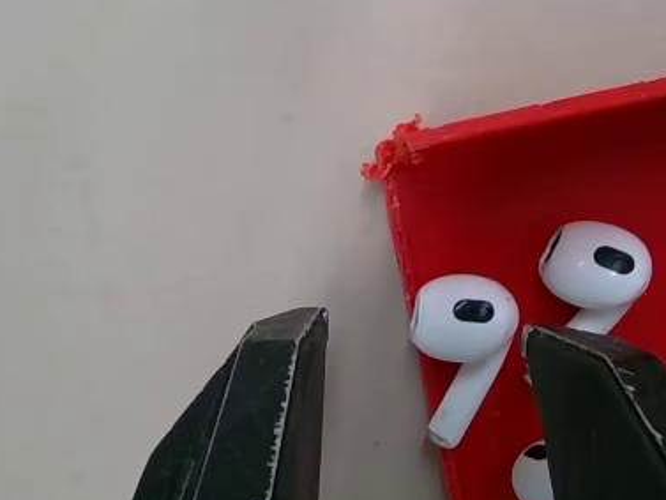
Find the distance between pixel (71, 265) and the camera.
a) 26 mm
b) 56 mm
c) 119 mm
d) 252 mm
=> c
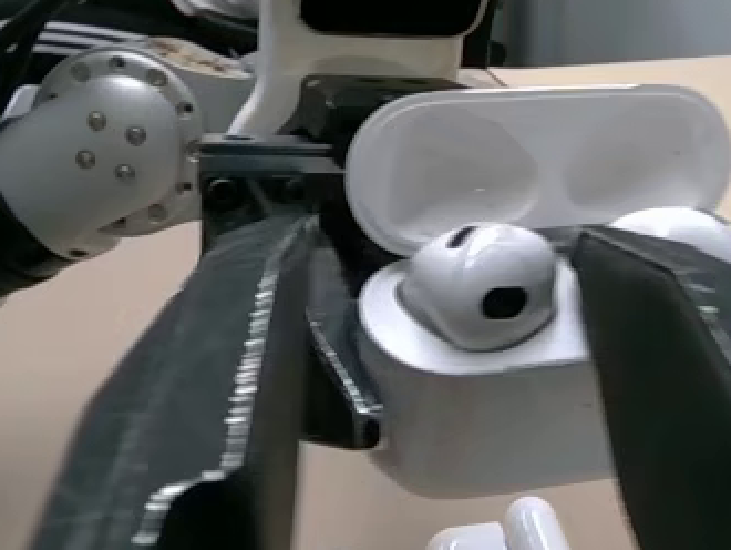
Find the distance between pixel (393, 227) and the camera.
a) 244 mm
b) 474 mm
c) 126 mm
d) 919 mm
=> c
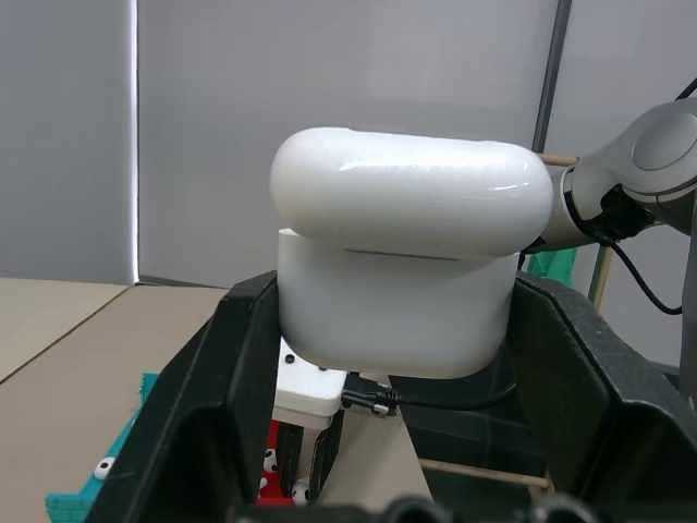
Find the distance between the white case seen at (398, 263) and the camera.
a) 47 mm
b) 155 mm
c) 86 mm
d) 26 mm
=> c
